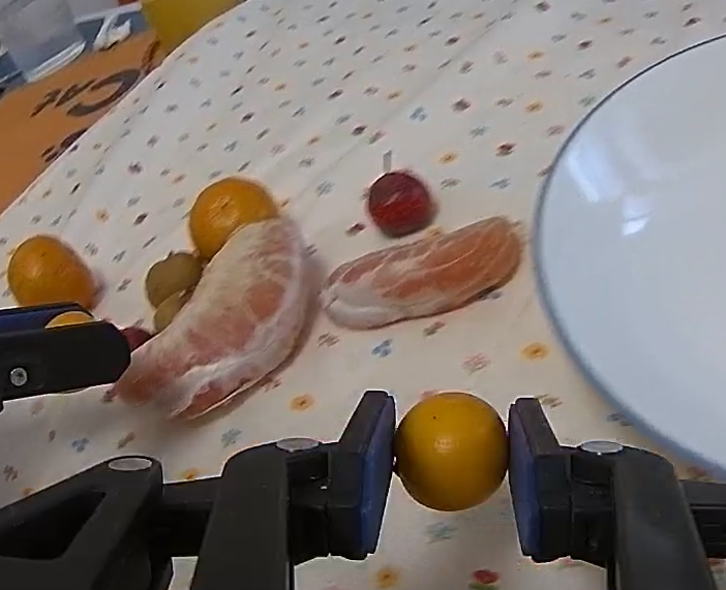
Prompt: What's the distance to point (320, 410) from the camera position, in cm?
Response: 25.6 cm

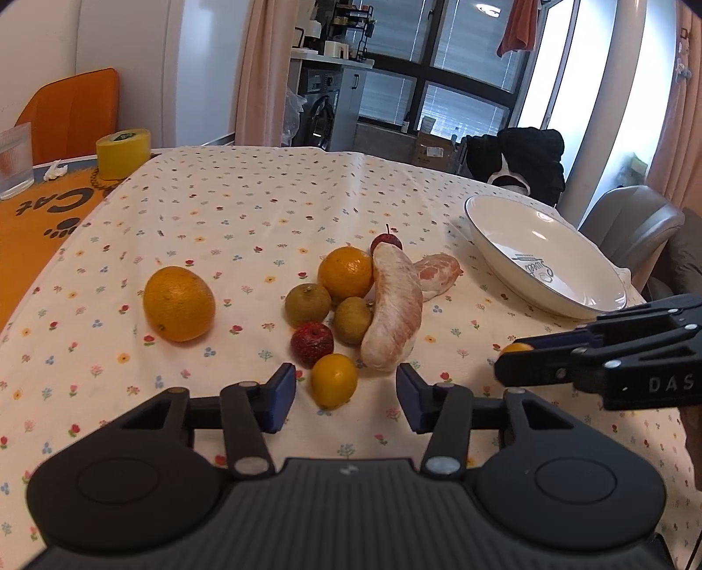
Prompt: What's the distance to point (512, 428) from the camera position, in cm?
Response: 7.0 cm

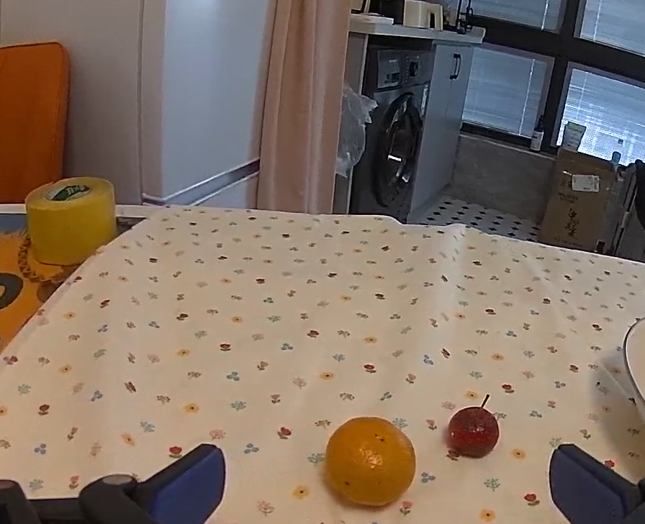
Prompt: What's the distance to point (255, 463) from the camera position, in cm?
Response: 23.9 cm

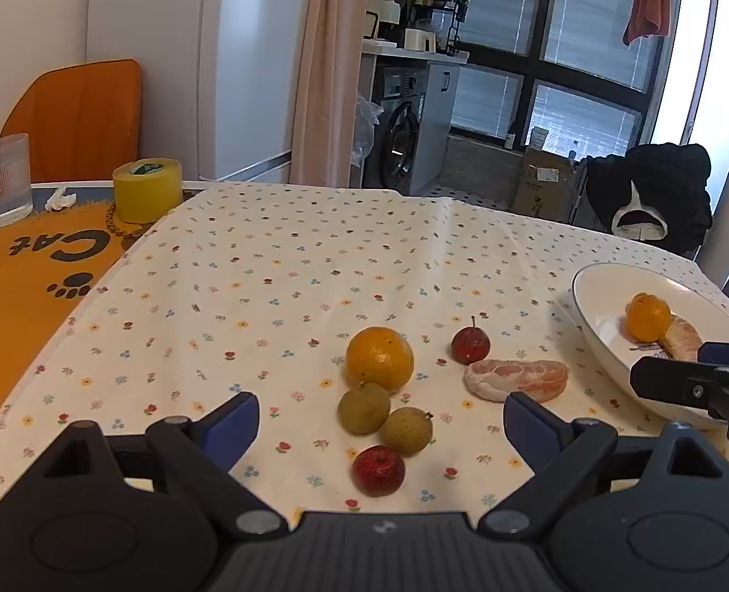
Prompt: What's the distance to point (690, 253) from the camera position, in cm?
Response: 108.7 cm

